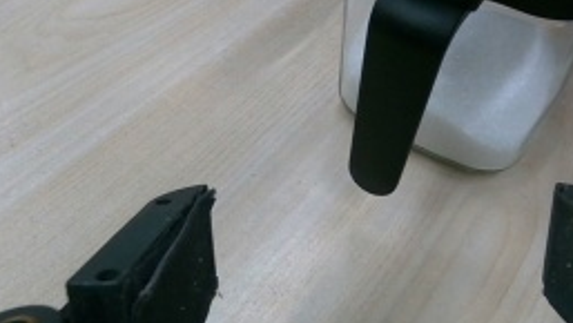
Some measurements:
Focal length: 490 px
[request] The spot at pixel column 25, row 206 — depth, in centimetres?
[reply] roughly 16.5 cm
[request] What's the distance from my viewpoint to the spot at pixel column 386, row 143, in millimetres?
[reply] roughly 123 mm
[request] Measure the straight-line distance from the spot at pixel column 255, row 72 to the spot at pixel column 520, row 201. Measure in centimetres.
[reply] roughly 11.4 cm
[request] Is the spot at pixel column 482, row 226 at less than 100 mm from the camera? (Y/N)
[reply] N
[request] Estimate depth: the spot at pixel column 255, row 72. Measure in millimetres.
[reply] roughly 201 mm
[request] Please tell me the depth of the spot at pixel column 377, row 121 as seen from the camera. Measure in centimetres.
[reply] roughly 12.1 cm
